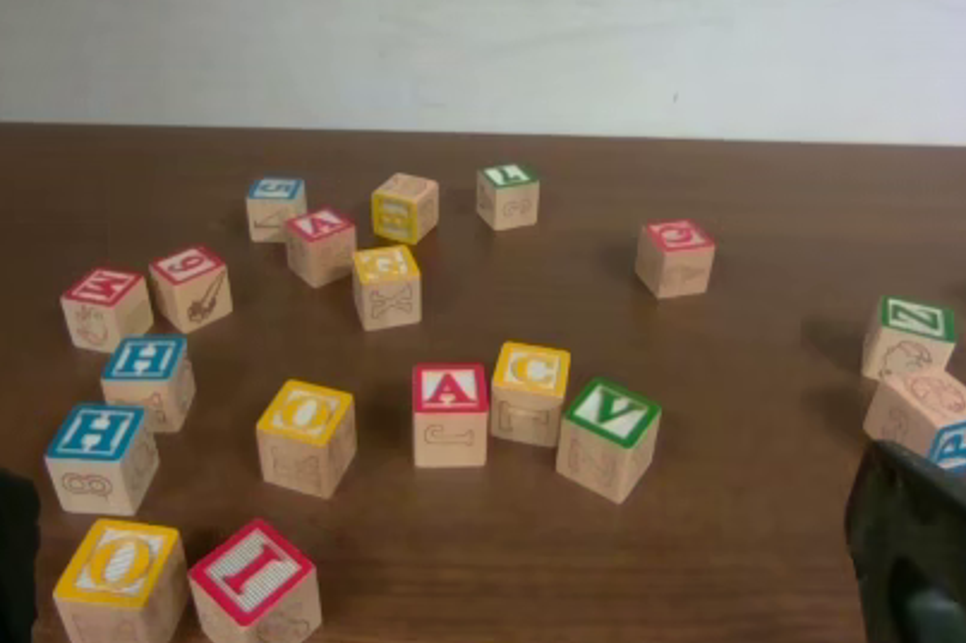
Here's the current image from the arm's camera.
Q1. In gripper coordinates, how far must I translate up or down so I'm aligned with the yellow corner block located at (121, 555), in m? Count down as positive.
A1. 0.135

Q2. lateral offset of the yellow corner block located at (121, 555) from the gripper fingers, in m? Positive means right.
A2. -0.097

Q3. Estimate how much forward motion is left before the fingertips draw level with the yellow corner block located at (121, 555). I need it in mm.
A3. 110

